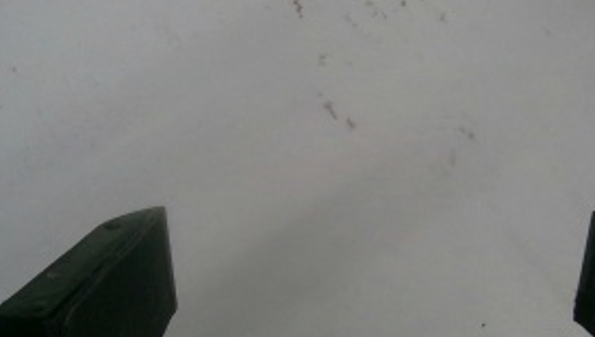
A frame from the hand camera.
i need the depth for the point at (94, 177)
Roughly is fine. 17 cm
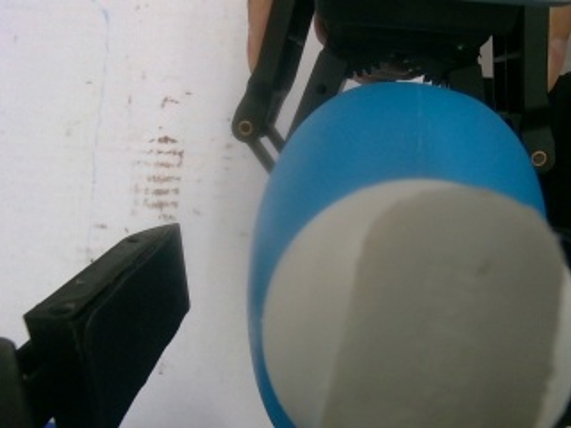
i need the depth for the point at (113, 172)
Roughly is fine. 35 cm
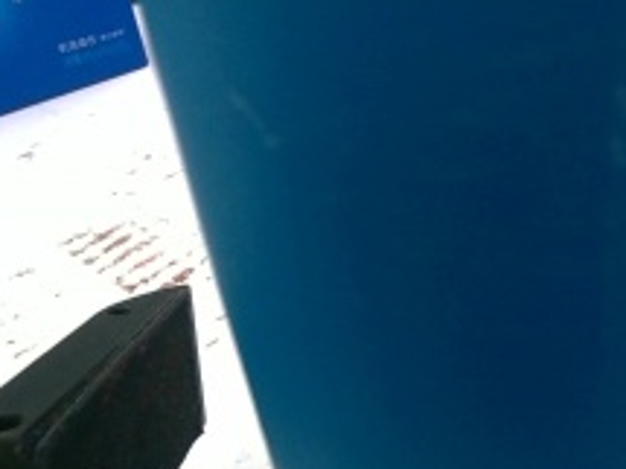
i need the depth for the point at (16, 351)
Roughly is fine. 23 cm
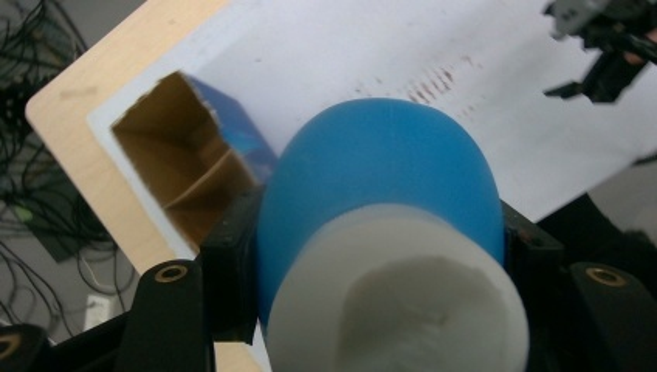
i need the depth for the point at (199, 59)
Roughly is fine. 49 cm
